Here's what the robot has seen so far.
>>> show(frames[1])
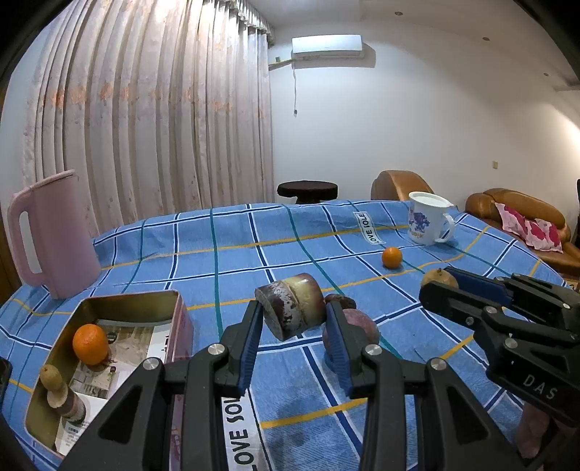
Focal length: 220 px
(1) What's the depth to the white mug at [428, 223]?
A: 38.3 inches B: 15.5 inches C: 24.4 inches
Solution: B
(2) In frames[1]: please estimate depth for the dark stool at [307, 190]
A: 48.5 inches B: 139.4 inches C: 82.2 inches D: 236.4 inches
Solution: C
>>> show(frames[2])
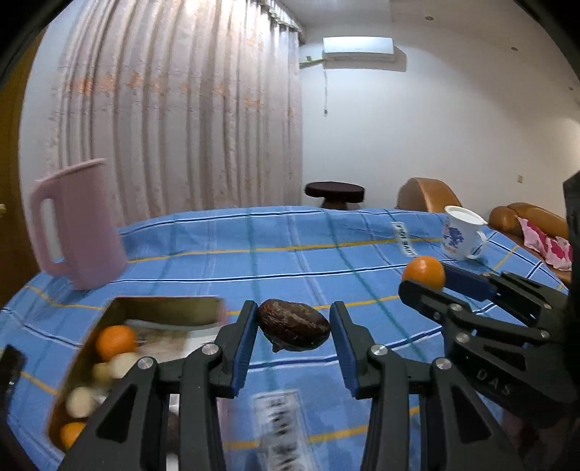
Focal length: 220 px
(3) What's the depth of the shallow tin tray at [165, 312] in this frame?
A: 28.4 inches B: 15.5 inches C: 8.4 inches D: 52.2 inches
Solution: C
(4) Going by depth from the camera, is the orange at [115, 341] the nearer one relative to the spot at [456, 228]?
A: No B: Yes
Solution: B
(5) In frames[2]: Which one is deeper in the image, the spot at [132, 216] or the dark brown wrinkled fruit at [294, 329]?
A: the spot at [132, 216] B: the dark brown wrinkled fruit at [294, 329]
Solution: A
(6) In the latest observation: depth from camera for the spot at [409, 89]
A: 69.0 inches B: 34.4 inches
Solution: A
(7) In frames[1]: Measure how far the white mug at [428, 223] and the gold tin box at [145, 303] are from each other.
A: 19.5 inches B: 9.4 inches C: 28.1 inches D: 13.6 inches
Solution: A
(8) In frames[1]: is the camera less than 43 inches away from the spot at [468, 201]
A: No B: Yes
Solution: A
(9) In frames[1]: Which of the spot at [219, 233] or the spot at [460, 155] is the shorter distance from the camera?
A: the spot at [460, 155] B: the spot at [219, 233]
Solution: B
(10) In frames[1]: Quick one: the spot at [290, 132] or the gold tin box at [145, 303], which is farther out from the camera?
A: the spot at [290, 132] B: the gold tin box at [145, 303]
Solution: A
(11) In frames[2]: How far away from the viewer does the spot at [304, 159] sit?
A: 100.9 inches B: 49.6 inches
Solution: A
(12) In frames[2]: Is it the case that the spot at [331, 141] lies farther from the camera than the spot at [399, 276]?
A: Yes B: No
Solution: A
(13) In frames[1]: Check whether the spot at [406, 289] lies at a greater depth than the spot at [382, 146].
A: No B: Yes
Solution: A
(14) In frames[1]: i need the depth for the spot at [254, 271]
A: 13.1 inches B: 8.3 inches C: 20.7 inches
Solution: A
